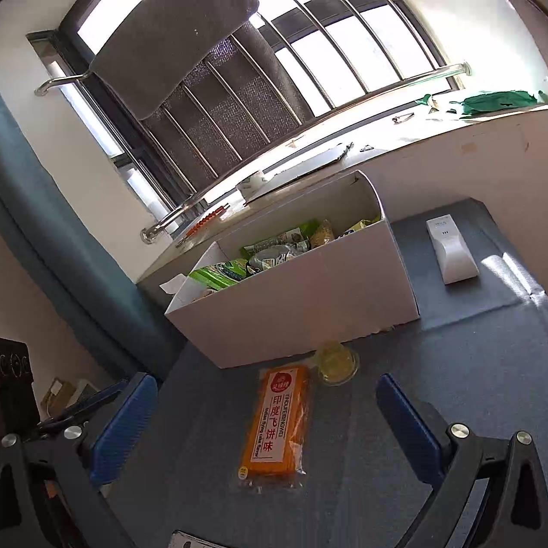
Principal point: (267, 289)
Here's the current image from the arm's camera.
> Using a camera-centered coordinate system with x right, y up, z forward, where is the small yellow jelly cup, in centimeters?
(7.5, -6.5, 26.1)
> quick one: x, y, z of the white remote from the camera in centimeters? axes x right, y up, z forward.
(21.4, 5.4, 24.5)
